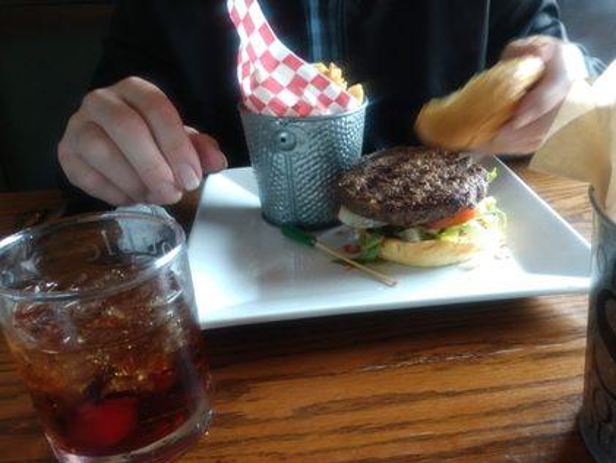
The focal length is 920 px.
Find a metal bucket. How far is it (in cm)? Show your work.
Location: (302, 163)
Opposite edges: (272, 223), (325, 116)
Size in the image = sqrt((325 - 272)^2 + (223 - 116)^2) = 119 px
Actual size ≈ 9.0 cm
Distance = focal length * actual size / size in the image = 920 * 9.0 / 119 = 69.6 cm
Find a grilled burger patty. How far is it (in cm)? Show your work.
Location: (413, 185)
Opposite edges: (338, 191), (487, 180)
Size in the image = sqrt((487 - 338)^2 + (191 - 180)^2) = 149 px
Actual size ≈ 10.7 cm
Distance = focal length * actual size / size in the image = 920 * 10.7 / 149 = 66.1 cm
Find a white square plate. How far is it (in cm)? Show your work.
Location: (332, 289)
Opposite edges: (192, 265), (587, 257)
Size in the image = sqrt((587 - 192)^2 + (265 - 257)^2) = 395 px
Actual size ≈ 27.2 cm
Distance = focal length * actual size / size in the image = 920 * 27.2 / 395 = 63.4 cm
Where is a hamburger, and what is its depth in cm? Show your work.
Location: (420, 207)
Opposite edges: (338, 194), (504, 219)
Size in the image = sqrt((504 - 338)^2 + (219 - 194)^2) = 168 px
Actual size ≈ 11.9 cm
Distance = focal length * actual size / size in the image = 920 * 11.9 / 168 = 65.2 cm
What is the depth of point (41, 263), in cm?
48.5
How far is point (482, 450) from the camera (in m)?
0.467
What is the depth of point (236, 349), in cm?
54.3
